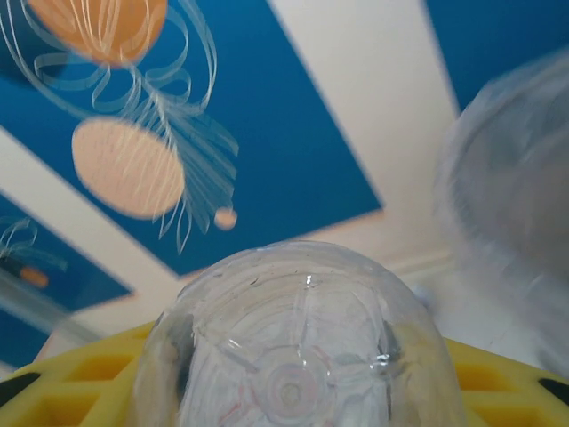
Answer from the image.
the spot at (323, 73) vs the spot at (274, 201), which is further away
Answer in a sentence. The more distant is the spot at (274, 201).
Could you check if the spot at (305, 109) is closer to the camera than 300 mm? No.
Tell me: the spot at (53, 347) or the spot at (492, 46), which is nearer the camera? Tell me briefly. The spot at (492, 46), I think.
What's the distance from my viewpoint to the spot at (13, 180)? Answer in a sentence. It's 552 mm away.
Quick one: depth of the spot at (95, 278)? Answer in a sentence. The depth is 713 mm.
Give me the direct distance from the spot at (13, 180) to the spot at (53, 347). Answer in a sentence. I get 466 mm.
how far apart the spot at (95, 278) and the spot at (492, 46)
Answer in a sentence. They're about 760 mm apart.
